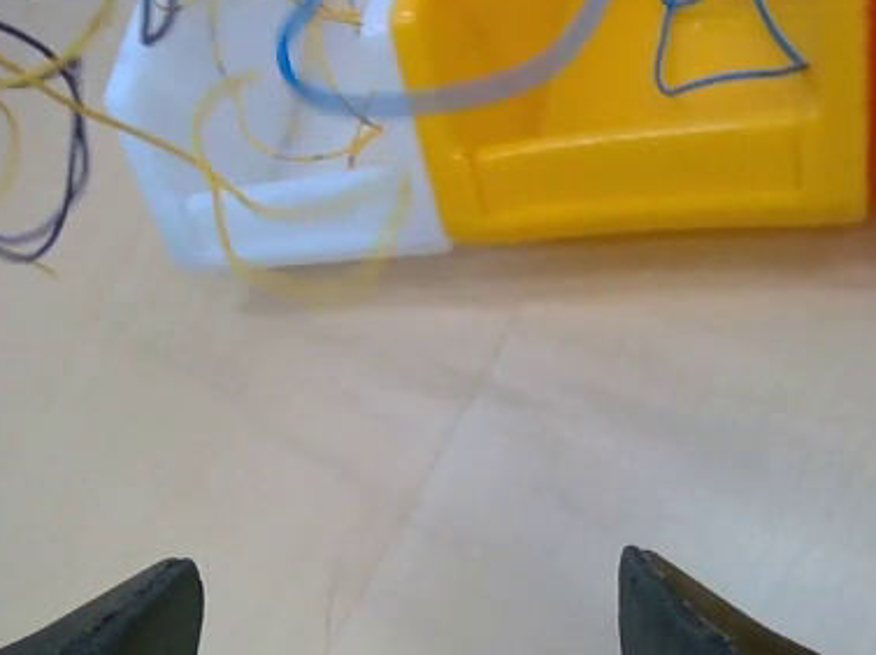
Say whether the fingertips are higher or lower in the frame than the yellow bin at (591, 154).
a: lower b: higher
a
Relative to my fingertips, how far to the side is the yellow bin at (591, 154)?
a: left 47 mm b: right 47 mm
b
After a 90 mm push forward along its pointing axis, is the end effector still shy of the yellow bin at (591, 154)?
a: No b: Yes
b
